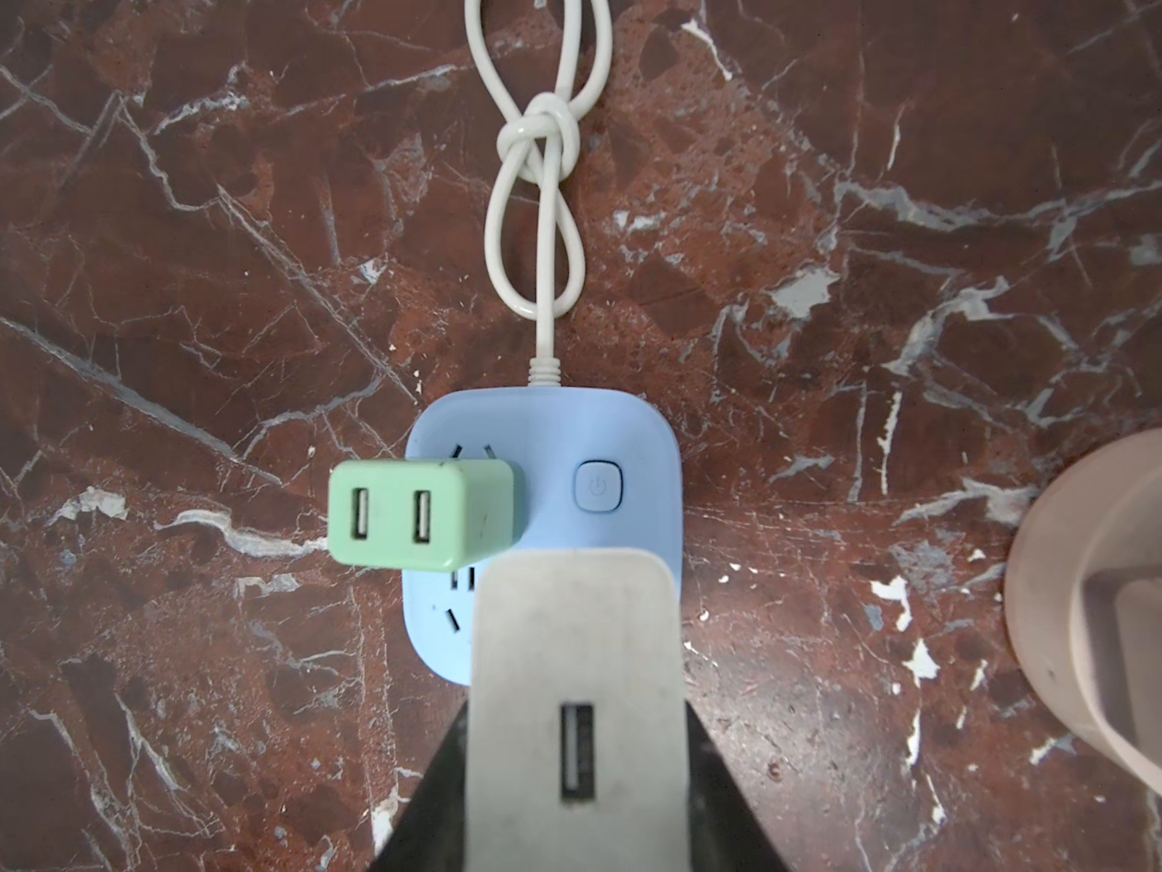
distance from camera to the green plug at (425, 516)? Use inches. Somewhere near 4.9 inches.
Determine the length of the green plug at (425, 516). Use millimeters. Roughly 49 millimeters at its longest.
